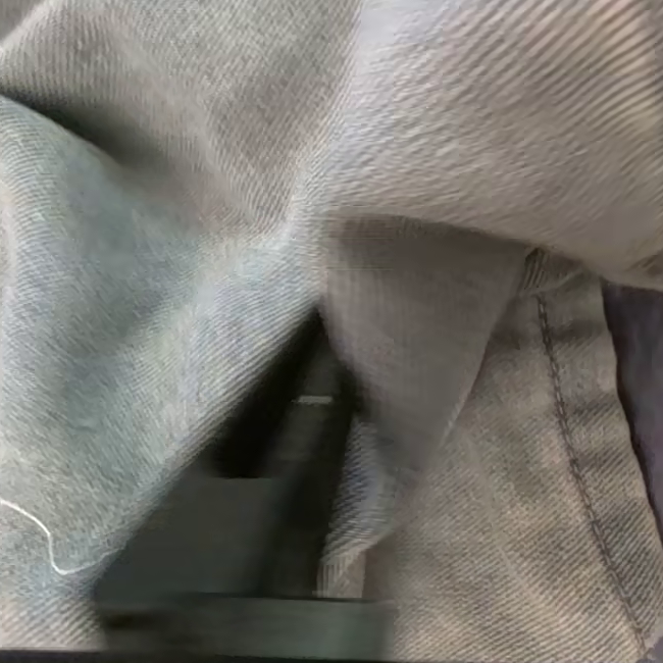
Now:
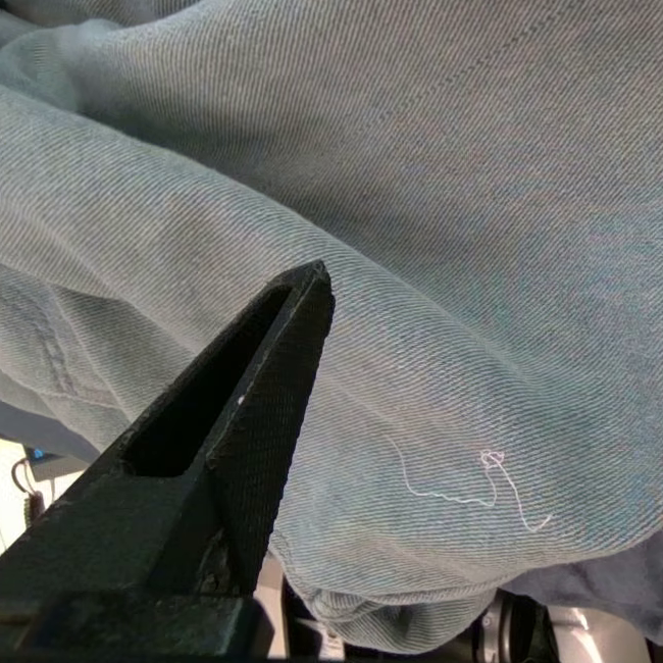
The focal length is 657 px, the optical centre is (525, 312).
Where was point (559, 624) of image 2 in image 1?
out of view
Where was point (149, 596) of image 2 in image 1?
on the gripper
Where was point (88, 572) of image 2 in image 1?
on the gripper
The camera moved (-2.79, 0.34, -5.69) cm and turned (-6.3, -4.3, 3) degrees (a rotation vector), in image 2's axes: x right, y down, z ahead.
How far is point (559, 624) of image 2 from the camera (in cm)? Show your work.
Same point in image 1: out of view, so can't triangulate
Estimated depth ≈ 67.6 cm
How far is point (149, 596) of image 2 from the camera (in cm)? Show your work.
Same point in image 1: it moves with the camera, so can't triangulate
Estimated depth ≈ 6.1 cm
